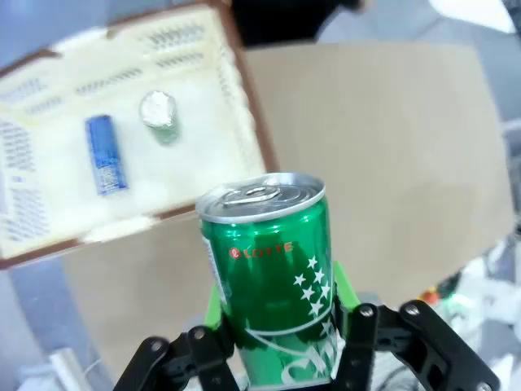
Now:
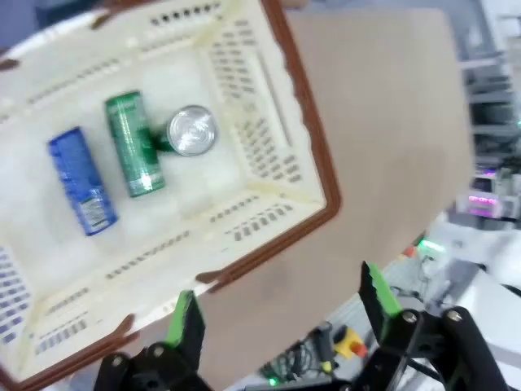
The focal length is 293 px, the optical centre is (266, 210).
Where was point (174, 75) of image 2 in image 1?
[189, 89]
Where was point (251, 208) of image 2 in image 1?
hidden
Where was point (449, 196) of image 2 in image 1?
[481, 243]
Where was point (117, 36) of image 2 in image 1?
[130, 48]
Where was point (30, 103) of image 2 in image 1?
[78, 94]
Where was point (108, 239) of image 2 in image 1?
[115, 206]
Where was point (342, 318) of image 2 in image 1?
hidden
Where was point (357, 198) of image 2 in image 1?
[359, 222]
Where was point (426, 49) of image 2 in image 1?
[454, 85]
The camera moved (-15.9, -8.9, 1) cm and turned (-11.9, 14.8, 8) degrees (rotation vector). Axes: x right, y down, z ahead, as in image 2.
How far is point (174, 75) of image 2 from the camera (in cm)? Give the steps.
Match in image 1: (189, 89)
Lens distortion: too large to triangulate
Estimated depth: about 37.2 cm
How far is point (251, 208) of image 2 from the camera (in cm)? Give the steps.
Match in image 1: hidden, so can't triangulate
Estimated depth: about 37.7 cm
